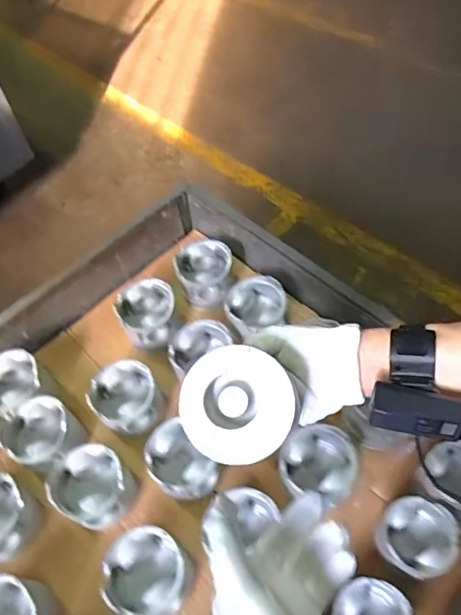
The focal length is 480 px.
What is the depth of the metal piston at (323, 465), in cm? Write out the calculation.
Endpoints: (330, 424), (330, 508)
Actual size ≈ 10.8 cm
Apparent size = 508 − 424 = 84 px
Depth = focal length × actual size / apparent size = 480 × 10.8 / 84 = 61.7 cm
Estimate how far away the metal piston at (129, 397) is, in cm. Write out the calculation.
Endpoints: (85, 397), (164, 397)
Actual size ≈ 11.5 cm
Apparent size = 164 − 85 = 79 px
Depth = focal length × actual size / apparent size = 480 × 11.5 / 79 = 69.9 cm
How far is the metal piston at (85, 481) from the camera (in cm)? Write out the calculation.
Endpoints: (62, 458), (122, 517)
Actual size ≈ 11.2 cm
Apparent size = √((122 − 62)² + (517 − 458)²) = 84 px
Depth = focal length × actual size / apparent size = 480 × 11.2 / 84 = 64.0 cm
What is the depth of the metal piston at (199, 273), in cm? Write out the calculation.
Endpoints: (206, 238), (206, 309)
Actual size ≈ 12.0 cm
Apparent size = 309 − 238 = 71 px
Depth = focal length × actual size / apparent size = 480 × 12.0 / 71 = 81.1 cm
